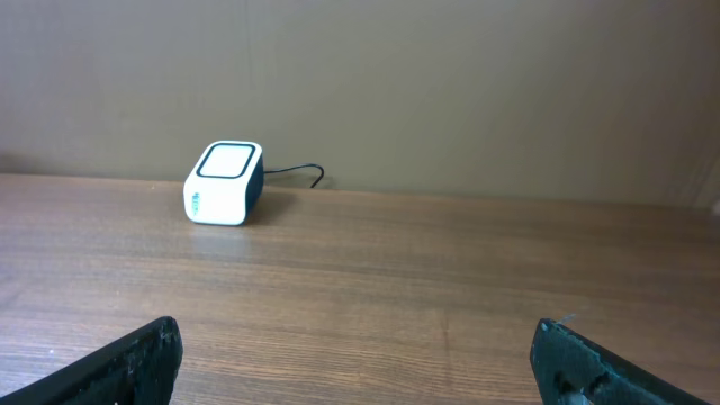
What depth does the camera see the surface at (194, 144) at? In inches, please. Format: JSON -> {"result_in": 24.9}
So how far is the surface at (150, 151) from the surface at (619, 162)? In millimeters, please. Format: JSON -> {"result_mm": 793}
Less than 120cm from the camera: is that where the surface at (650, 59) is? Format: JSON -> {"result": true}
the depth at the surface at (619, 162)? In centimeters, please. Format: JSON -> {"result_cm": 58.1}
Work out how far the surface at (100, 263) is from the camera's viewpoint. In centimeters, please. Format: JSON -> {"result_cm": 42.9}
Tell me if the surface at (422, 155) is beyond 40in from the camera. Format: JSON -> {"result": false}
